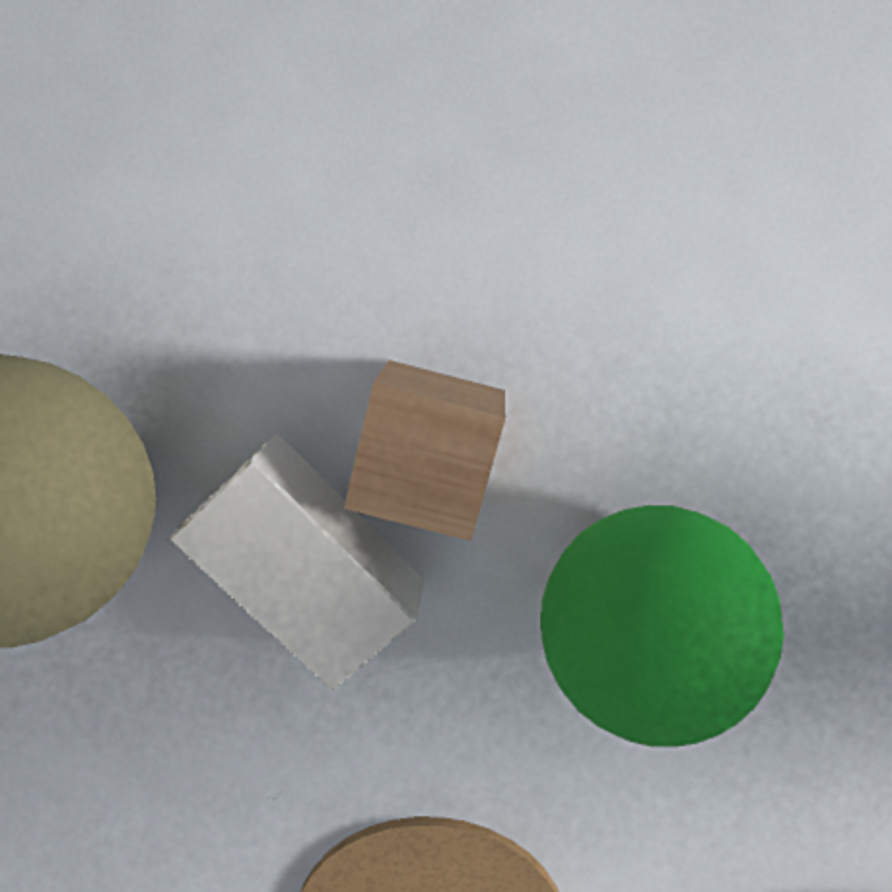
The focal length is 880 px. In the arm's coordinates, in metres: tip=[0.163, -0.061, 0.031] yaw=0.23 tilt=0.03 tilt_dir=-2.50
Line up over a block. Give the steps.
Block: at (426, 449)
Where the gripper would land: (478, 497)
Offset right in the picture ≈ -0.012 m
Offset up in the picture ≈ 0.011 m
Picture right, in the arm's axes = (cos(yaw), sin(yaw)) = (cos(0.23), sin(0.23)) = (0.974, 0.228)
Picture up, in the arm's axes = (-sin(yaw), cos(yaw)) = (-0.228, 0.974)
Move = offset right × picture right + offset up × picture up = -0.012 × (0.974, 0.228) + 0.011 × (-0.228, 0.974) = (-0.014, 0.008) m
Target = tip + move = (0.163, -0.061) + (-0.014, 0.008) = (0.149, -0.053) m
Length of the move = √((-0.014)² + 0.008²) = 0.016 m
Lined up before moving (within 0.02 m)? 0.016 < 0.02, so yes
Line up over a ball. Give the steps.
Ball: at (661, 626)
Where the gripper would land: (478, 497)
Offset right in the picture ≈ 0.040 m
Offset up in the picture ≈ -0.019 m
Picture right, in the arm's axes = (cos(yaw), sin(yaw)) = (cos(0.23), sin(0.23)) = (0.974, 0.228)
Picture up, in the arm's axes = (-sin(yaw), cos(yaw)) = (-0.228, 0.974)
Move = offset right × picture right + offset up × picture up = 0.040 × (0.974, 0.228) + (-0.019) × (-0.228, 0.974) = (0.043, -0.009) m
Target = tip + move = (0.163, -0.061) + (0.043, -0.009) = (0.206, -0.070) m
Length of the move = √(0.043² + (-0.009)²) = 0.044 m
Lined up before moving (within 0.02 m)? 0.044 ≥ 0.02, so no
